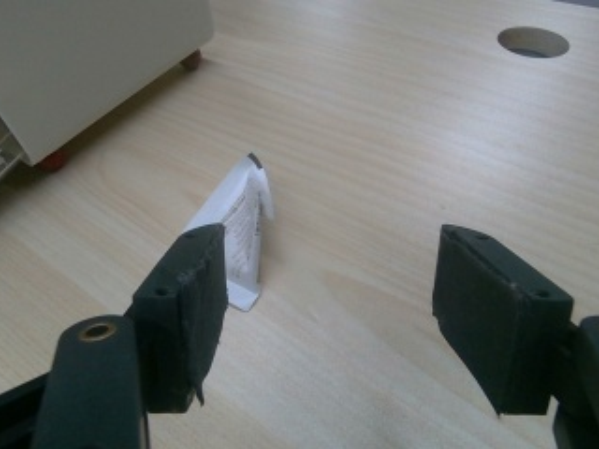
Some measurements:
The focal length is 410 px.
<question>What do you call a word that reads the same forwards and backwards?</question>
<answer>A word that reads the same in both directions is called a palindrome.</answer>
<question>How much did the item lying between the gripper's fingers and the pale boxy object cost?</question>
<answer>Can't tell from the photo</answer>
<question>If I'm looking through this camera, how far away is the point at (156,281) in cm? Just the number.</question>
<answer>7.3</answer>
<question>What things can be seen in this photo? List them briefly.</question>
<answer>Gripper fingers, white packet, wooden surface with a round hole, pale boxy object with feet</answer>
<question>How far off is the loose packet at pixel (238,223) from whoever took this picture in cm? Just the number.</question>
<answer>18.1</answer>
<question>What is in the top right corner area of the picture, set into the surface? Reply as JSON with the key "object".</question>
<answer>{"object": "round hole"}</answer>
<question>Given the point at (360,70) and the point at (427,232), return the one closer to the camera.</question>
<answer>point at (427,232)</answer>
